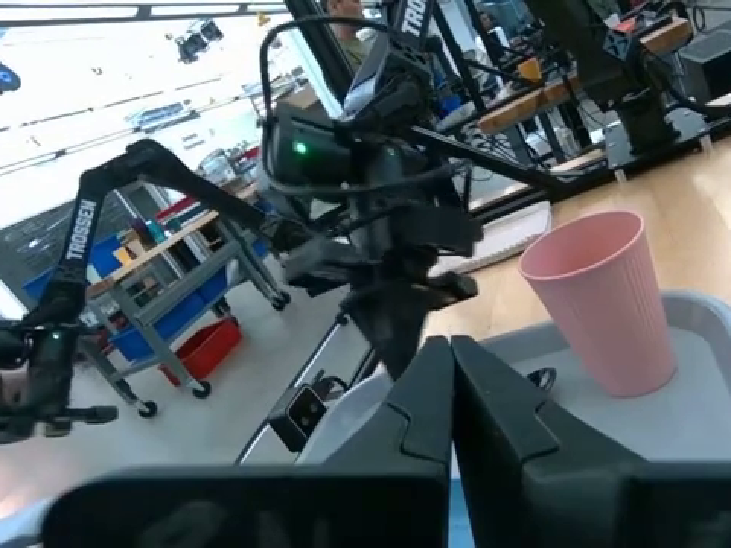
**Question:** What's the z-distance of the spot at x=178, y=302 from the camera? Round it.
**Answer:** Depth: 362 cm.

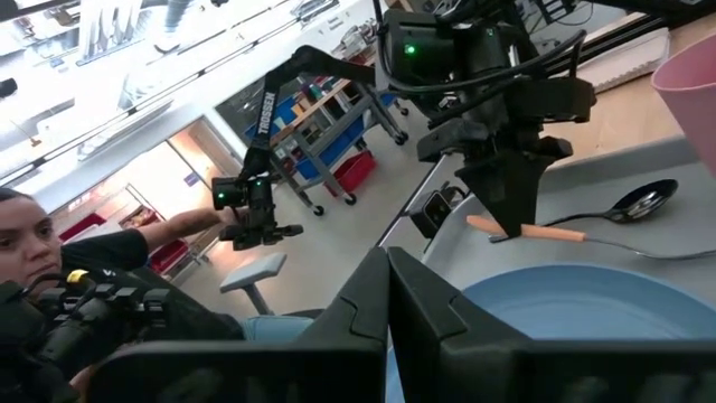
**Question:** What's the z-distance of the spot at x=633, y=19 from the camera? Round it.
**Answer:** Depth: 61 cm.

